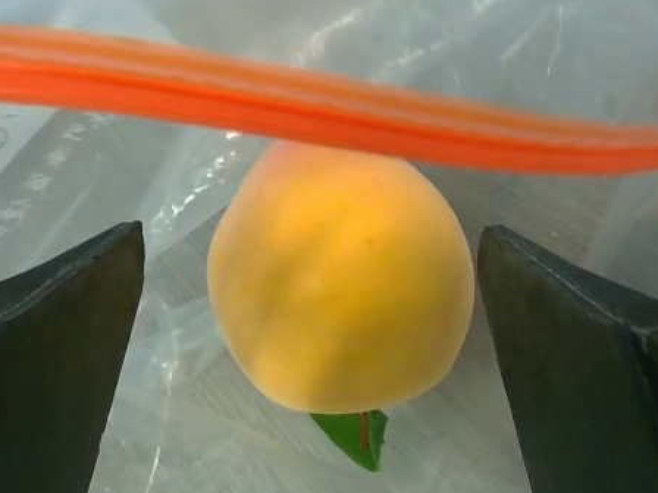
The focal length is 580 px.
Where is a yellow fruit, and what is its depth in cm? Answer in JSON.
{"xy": [342, 278], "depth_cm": 14.4}
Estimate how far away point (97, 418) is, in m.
0.12
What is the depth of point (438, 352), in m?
0.15
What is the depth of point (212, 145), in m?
0.32
